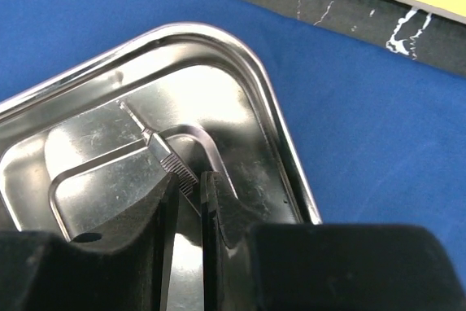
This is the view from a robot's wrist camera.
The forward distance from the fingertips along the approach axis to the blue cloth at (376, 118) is 1.1cm.
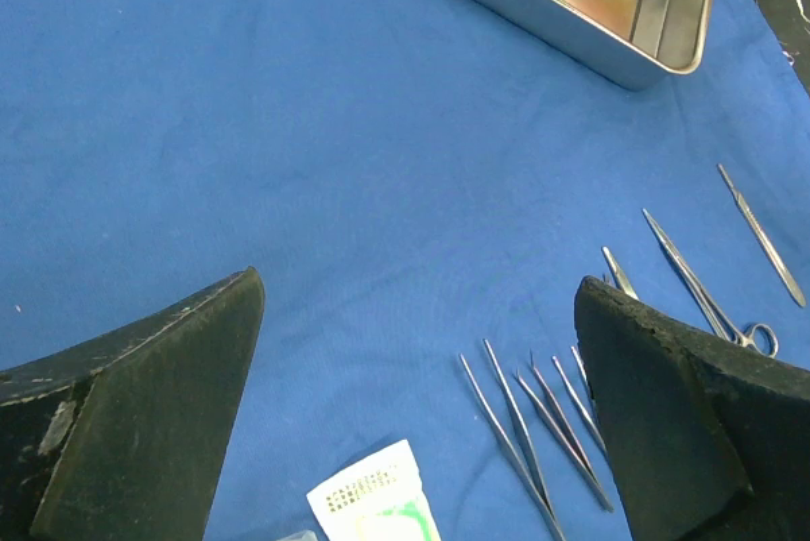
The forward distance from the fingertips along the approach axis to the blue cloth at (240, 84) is 17.9cm.
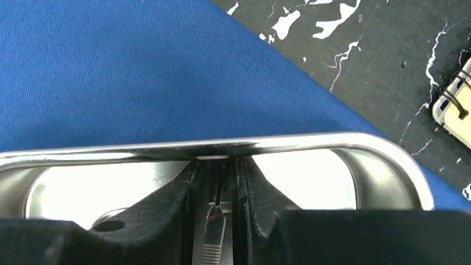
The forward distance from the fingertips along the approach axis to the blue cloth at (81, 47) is 3.2cm.
